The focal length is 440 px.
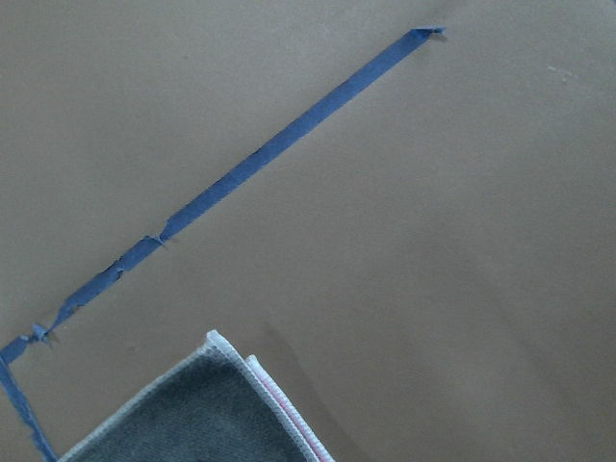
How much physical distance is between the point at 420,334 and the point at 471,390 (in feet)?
0.120

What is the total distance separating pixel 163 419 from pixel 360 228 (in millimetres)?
152

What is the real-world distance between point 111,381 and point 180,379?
4.7 cm

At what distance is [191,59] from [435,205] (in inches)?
6.37

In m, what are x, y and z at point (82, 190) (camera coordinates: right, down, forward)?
(-0.136, -0.024, 0.267)

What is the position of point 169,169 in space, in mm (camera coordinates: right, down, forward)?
(-81, -35, 257)

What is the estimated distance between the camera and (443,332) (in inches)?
8.94

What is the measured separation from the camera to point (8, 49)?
11.07 inches

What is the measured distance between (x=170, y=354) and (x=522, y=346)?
0.187 m

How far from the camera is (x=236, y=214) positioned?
9.80 inches

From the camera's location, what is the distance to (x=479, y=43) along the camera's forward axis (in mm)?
230

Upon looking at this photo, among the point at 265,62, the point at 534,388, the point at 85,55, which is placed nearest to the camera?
the point at 534,388

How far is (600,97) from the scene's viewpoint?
0.717 ft

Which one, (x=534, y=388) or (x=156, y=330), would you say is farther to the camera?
(x=156, y=330)

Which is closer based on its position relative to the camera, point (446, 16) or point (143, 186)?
point (446, 16)

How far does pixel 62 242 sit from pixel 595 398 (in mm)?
301

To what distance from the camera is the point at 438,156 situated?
231mm

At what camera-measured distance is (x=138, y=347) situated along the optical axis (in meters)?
0.256

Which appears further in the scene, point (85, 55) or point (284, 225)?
point (85, 55)

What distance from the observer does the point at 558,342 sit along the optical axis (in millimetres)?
217

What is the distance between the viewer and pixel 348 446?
9.17 inches

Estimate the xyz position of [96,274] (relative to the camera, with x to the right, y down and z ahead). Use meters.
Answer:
(-0.125, 0.027, 0.263)

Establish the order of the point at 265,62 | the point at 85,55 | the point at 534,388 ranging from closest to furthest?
the point at 534,388
the point at 265,62
the point at 85,55
